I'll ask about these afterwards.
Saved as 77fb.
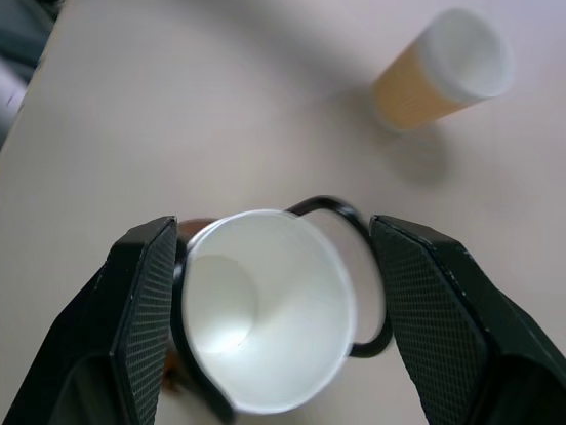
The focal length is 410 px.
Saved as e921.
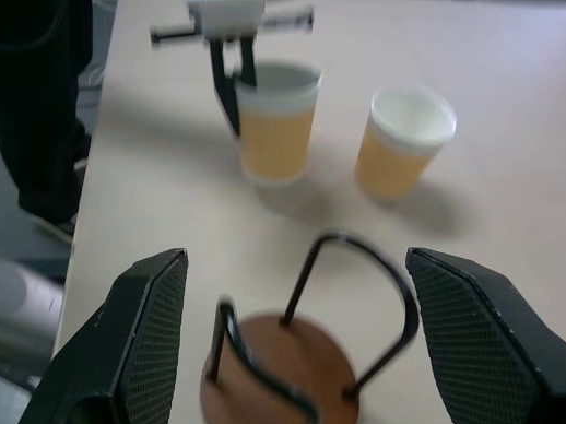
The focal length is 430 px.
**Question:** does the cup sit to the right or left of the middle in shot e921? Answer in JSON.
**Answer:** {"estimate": "right"}

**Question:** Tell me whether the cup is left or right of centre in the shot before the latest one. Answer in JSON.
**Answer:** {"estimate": "right"}

